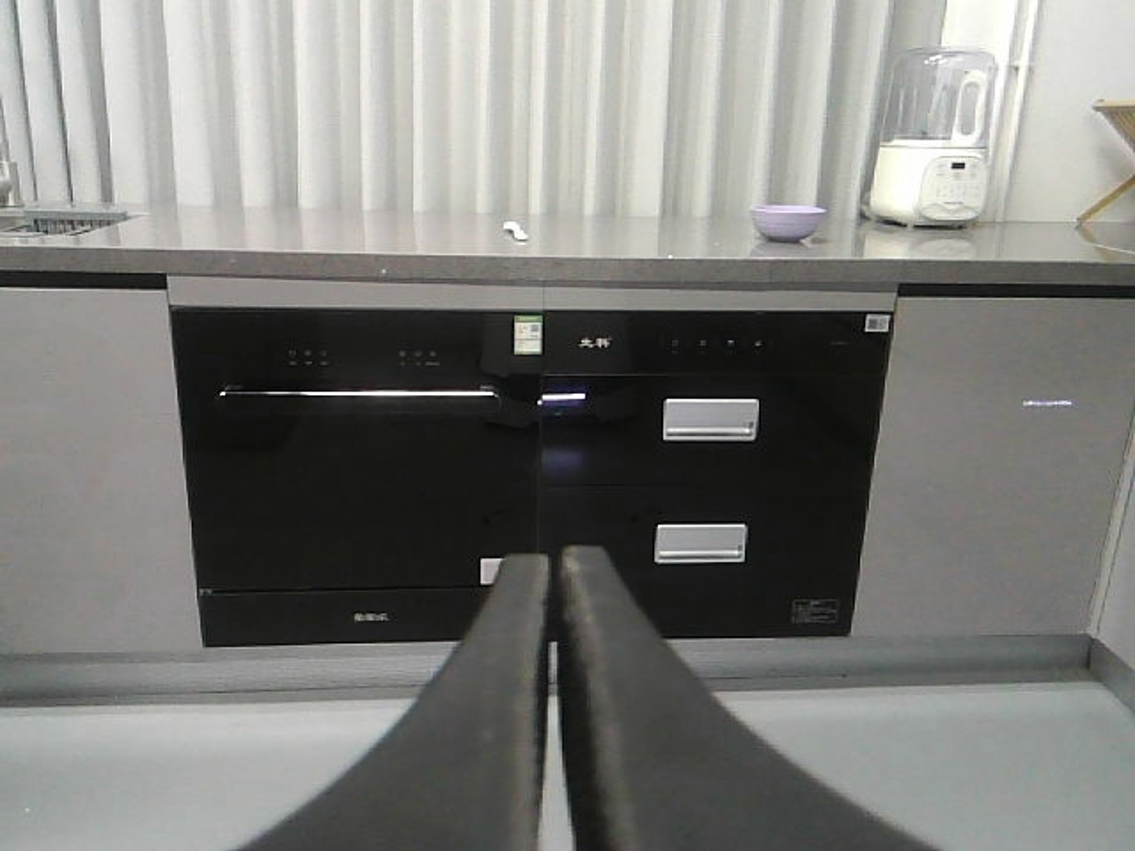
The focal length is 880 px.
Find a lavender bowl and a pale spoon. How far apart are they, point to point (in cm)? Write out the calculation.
Lavender bowl: pixel (786, 222), depth ≈ 156.5 cm
Pale spoon: pixel (513, 229), depth ≈ 163.5 cm
Gap in the image plane ≈ 48.6 cm
Depth gap = 163.5 − 156.5 = 7.0 cm
Distance = √(gap in the image plane² + depth gap²) = √(48.6² + 7.0²) = 49.1 cm
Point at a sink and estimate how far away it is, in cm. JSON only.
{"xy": [55, 218], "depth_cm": 177.8}
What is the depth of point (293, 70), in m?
1.909
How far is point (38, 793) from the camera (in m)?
1.382
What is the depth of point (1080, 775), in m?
1.471
